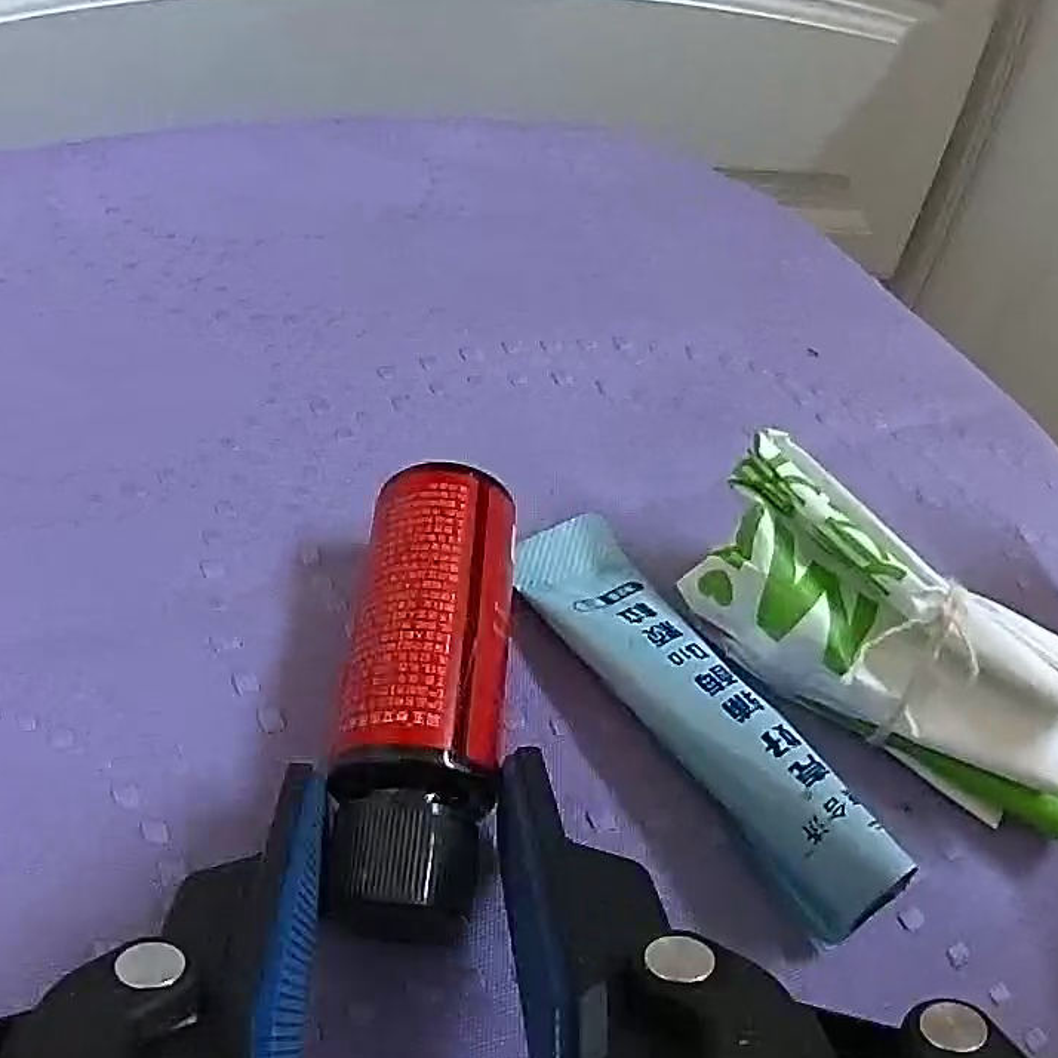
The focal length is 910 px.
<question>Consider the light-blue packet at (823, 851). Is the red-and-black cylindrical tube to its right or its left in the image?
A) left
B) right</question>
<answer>A) left</answer>
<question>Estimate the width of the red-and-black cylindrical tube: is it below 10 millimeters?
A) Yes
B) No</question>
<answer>B) No</answer>
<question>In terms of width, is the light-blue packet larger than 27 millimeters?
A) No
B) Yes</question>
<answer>A) No</answer>
